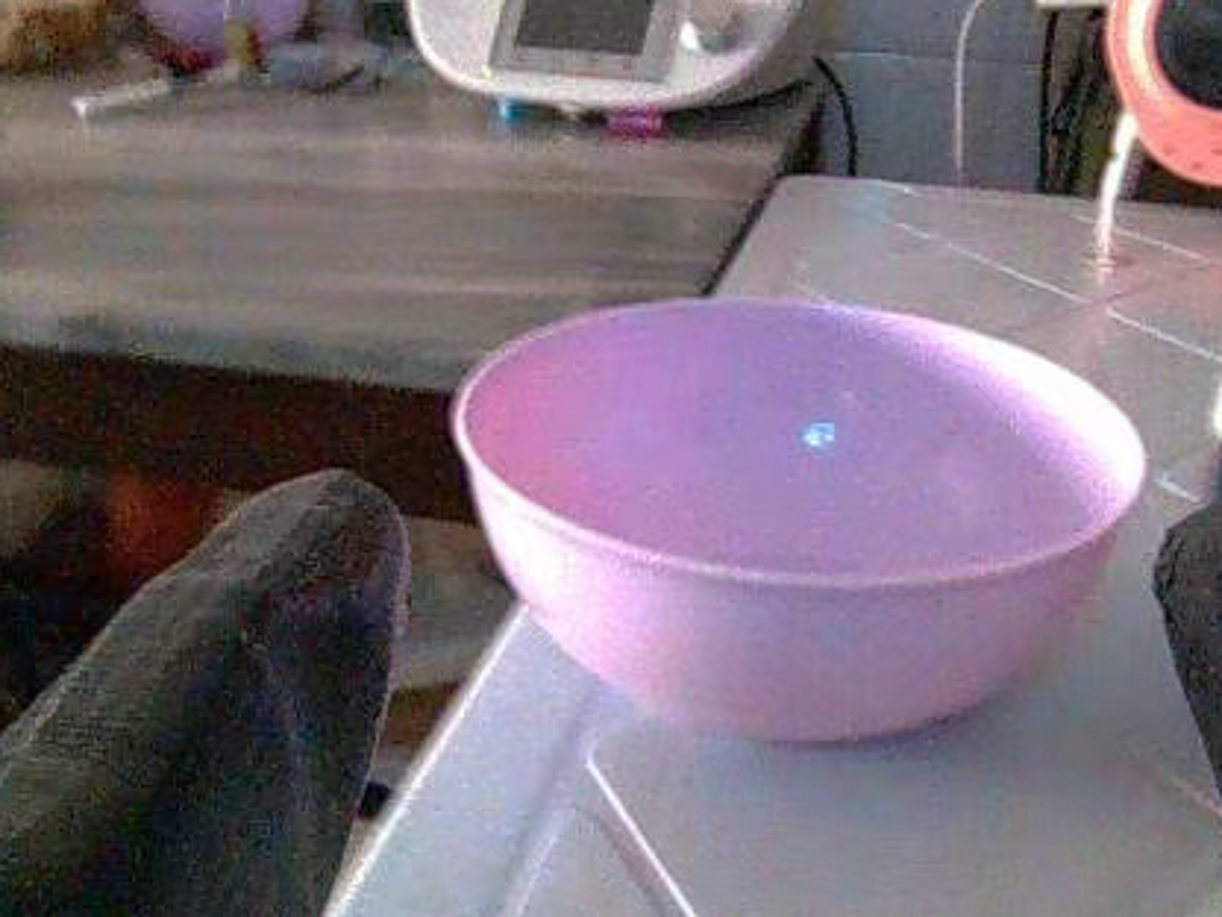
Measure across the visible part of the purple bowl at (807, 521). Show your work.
Actual size ≈ 11.9 cm
Edge pixels: (480, 521), (1123, 521)
Size in the image = 1123 − 480 = 643 px
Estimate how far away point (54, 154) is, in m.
0.699
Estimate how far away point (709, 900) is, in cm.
21.2
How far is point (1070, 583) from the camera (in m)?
0.213
